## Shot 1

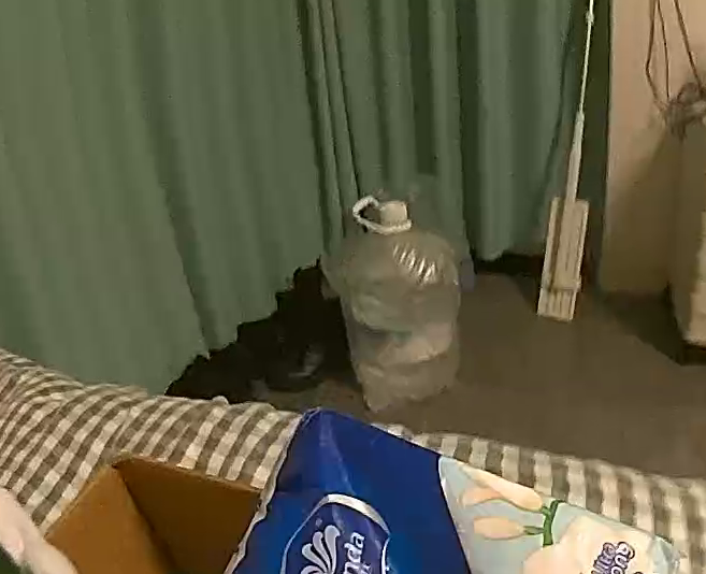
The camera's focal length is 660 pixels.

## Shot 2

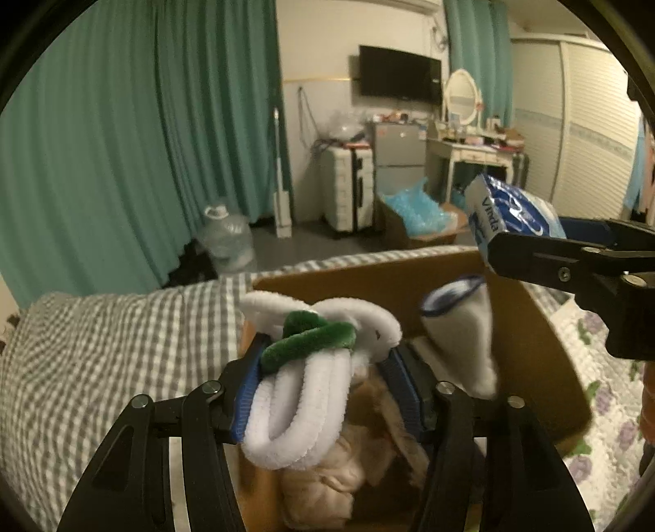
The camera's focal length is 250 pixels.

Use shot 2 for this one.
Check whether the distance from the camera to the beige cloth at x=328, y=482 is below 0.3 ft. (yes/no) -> No.
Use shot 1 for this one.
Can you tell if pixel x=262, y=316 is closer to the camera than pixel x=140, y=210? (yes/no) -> No.
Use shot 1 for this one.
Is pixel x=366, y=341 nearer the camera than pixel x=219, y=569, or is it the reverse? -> Pixel x=219, y=569.
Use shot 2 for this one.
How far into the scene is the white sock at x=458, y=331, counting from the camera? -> 0.5 ft.
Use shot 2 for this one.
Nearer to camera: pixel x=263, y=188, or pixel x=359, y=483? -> Pixel x=359, y=483.
